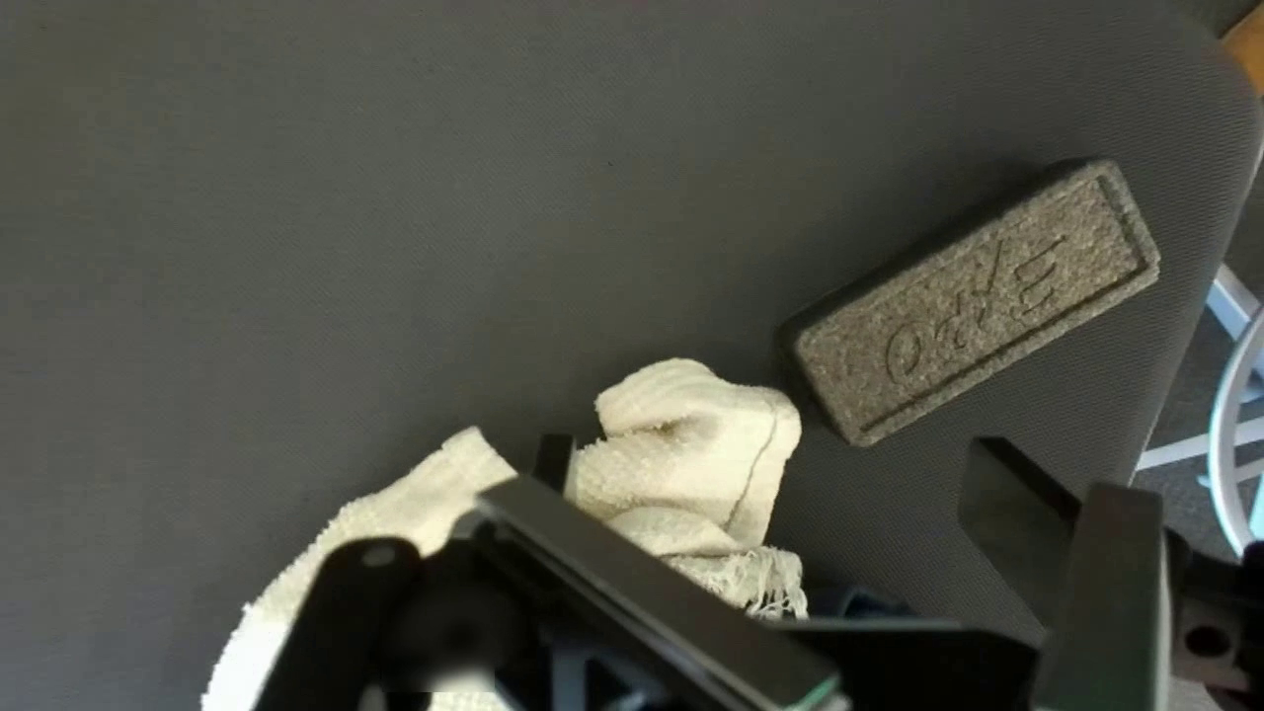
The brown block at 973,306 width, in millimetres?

50 millimetres.

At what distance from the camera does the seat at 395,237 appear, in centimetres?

25.1 centimetres.

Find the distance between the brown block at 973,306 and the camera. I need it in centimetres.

25.6 centimetres.

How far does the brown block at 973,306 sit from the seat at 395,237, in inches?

8.0 inches.

